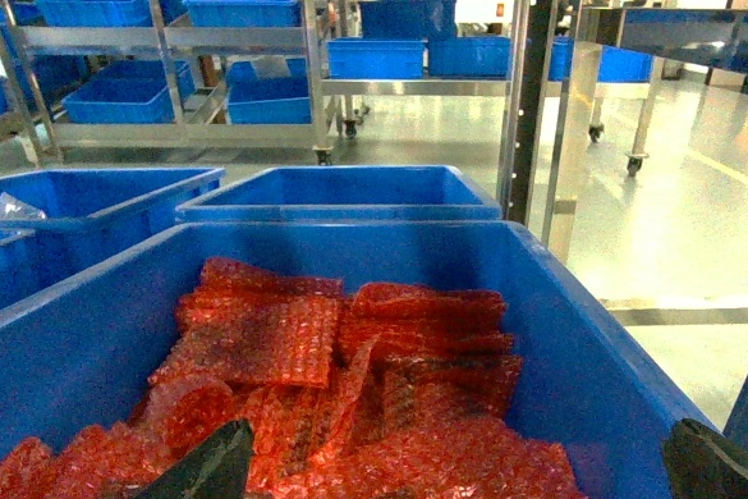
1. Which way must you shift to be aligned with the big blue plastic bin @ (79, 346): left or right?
Left!
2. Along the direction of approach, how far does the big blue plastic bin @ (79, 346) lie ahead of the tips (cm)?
Estimated 20.1 cm.
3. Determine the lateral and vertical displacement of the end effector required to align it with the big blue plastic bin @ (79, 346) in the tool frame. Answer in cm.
Move 22.9 cm left and 11.5 cm down.
